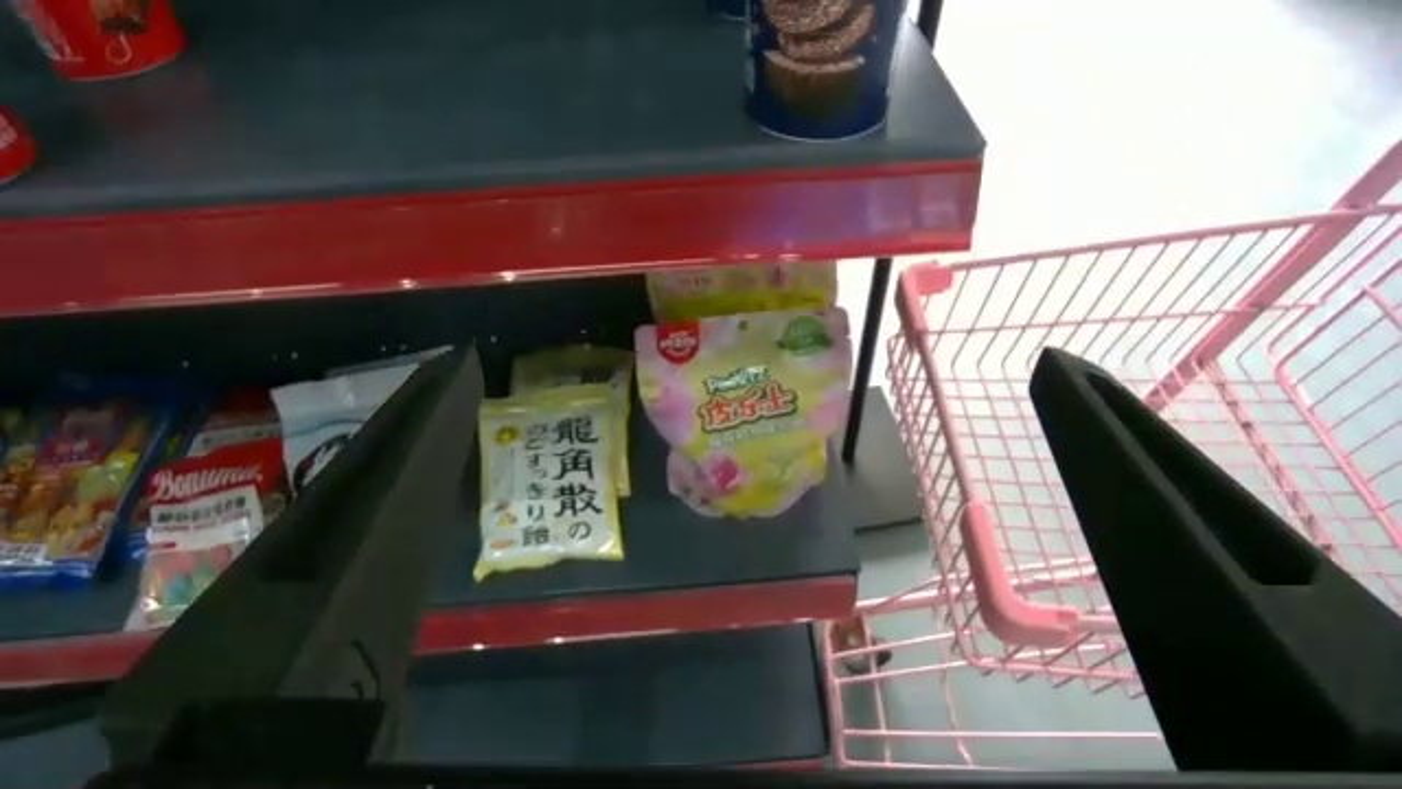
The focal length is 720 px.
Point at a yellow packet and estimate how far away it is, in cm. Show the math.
Position in the image: (548, 522)
Endpoints: (482, 486), (610, 475)
Span in the image = √((610 − 482)² + (486 − 475)²) = 128 px
True span ≈ 12.2 cm
Distance = focal length × true span / span in the image = 720 × 12.2 / 128 = 68.6 cm
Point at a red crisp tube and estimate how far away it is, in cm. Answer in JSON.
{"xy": [104, 40], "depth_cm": 36.5}
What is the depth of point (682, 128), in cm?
31.3
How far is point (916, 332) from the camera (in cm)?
53.0
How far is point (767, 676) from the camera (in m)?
1.02
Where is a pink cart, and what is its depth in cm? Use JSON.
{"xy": [1238, 318], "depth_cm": 66.4}
